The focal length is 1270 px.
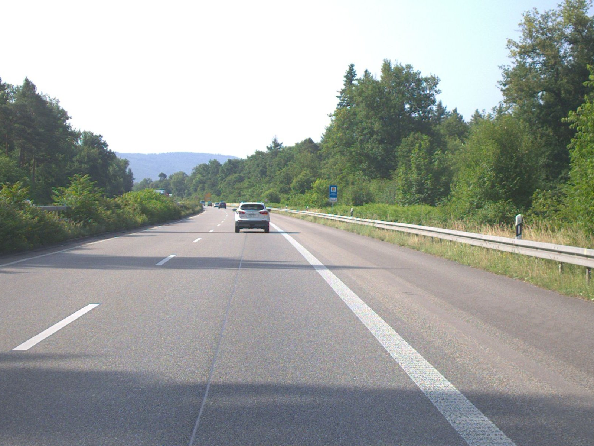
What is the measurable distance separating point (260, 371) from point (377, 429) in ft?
10.0

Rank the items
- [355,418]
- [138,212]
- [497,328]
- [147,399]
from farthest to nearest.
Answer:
[138,212] > [497,328] > [147,399] > [355,418]

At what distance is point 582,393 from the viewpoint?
33.5 feet

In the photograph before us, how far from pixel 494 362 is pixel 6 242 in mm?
24016

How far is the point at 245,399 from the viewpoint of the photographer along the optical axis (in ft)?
31.5

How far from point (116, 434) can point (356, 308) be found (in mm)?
10194

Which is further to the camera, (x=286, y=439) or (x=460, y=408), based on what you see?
(x=460, y=408)

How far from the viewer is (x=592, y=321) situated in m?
16.5

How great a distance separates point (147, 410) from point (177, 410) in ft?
0.71

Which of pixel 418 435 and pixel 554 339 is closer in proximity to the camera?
pixel 418 435

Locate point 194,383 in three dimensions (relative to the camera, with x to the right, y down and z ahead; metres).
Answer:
(-0.85, 1.32, 10.50)

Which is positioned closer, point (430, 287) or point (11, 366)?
point (11, 366)

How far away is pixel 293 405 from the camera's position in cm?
946

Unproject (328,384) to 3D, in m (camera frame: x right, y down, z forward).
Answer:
(0.27, 1.34, 10.67)

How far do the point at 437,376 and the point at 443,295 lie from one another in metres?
9.40

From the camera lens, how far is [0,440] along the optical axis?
8015 mm

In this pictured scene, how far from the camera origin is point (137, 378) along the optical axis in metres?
10.8

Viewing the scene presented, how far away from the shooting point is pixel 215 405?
9.43 m

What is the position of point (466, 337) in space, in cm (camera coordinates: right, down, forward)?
(191, 128, 1437)

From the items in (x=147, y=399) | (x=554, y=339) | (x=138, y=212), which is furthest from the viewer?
(x=138, y=212)

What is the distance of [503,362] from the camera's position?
1211 centimetres

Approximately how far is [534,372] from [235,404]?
10.6 feet

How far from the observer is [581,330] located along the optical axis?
15.2 metres
